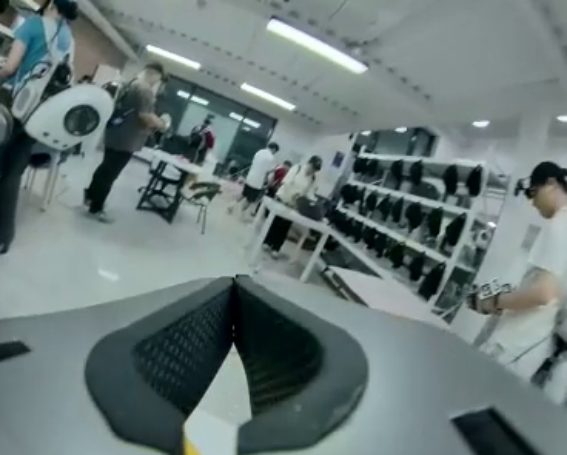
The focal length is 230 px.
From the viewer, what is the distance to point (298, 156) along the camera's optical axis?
5.156 metres

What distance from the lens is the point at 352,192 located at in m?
3.275

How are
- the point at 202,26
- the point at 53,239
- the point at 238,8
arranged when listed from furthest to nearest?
the point at 202,26 > the point at 238,8 > the point at 53,239

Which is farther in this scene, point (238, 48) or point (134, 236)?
point (238, 48)

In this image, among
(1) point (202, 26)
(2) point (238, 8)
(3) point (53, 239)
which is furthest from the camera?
(1) point (202, 26)

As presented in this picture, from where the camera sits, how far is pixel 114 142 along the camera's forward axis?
64.20 inches

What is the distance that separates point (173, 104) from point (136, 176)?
5.730 ft

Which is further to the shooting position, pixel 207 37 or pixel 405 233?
pixel 207 37

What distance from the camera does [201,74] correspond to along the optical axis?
385.9cm

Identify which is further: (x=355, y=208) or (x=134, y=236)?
(x=355, y=208)

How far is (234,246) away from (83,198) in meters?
1.934

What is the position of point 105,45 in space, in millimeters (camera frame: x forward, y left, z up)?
(2901, 3620, 3591)

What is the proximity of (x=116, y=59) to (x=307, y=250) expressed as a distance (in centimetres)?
576.0

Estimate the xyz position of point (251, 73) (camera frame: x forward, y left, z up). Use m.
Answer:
(3.745, 0.514, 2.893)

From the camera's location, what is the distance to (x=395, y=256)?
94.02 inches

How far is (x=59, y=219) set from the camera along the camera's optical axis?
1.492 m

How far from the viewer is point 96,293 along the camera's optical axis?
123.6 centimetres

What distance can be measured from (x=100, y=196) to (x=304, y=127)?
4.306 meters

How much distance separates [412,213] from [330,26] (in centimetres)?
213.6

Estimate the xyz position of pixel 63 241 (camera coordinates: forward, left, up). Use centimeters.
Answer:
(136.2, 165.4, -22.5)

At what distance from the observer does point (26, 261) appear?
3.253ft

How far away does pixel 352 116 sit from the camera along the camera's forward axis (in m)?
4.469

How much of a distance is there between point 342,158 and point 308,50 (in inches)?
116.78
